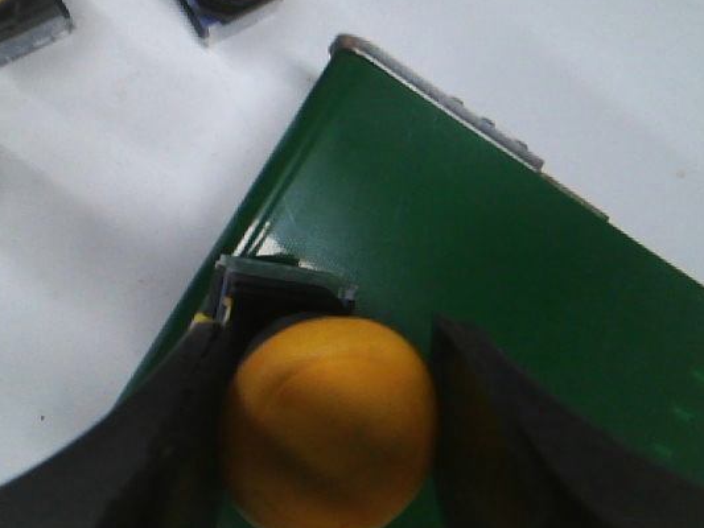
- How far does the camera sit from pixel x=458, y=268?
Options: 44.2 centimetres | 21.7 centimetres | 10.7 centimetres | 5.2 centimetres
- 21.7 centimetres
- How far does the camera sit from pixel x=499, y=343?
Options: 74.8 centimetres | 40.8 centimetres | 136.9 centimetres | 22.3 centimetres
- 22.3 centimetres
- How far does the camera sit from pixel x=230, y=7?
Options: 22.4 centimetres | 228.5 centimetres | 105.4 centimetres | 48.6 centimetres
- 22.4 centimetres
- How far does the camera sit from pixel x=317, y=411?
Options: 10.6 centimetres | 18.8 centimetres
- 10.6 centimetres
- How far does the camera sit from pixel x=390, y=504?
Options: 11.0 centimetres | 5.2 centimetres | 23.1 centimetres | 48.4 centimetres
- 11.0 centimetres
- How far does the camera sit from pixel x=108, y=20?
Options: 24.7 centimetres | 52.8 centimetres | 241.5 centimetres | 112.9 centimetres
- 24.7 centimetres
